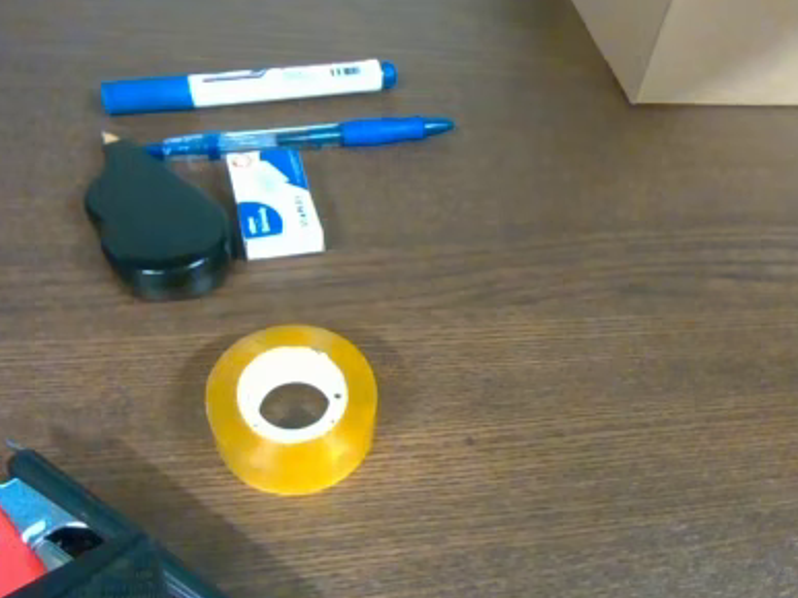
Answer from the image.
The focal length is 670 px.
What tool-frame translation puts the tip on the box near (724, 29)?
right by 12.2 centimeters, up by 5.9 centimeters, forward by 32.4 centimeters
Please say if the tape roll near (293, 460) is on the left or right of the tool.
left
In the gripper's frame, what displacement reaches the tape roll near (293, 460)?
left by 6.3 centimeters, down by 5.5 centimeters, forward by 9.7 centimeters
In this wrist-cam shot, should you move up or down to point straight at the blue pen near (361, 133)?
up
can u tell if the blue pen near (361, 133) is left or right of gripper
left
